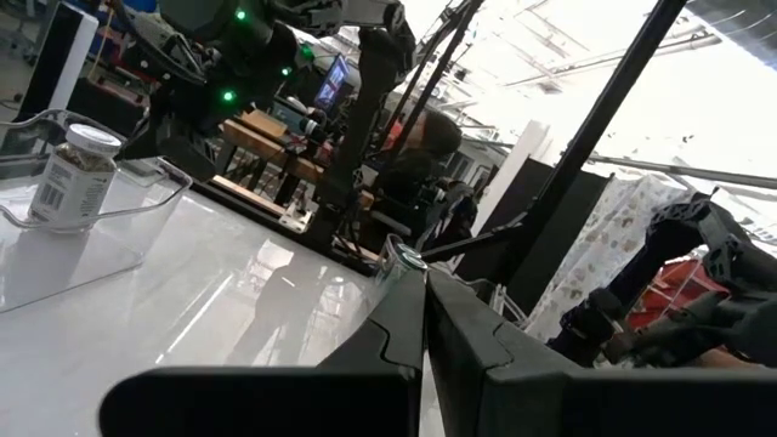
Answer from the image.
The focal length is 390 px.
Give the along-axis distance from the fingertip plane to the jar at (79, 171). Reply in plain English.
Looking down the gripper's axis, the fingertips are behind the jar at (79, 171) by 11.7 inches.
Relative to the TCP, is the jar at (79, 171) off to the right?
No
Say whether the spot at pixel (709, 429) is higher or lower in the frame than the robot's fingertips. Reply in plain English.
In the frame, the spot at pixel (709, 429) appears lower than the robot's fingertips.
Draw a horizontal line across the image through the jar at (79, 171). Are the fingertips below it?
Yes.
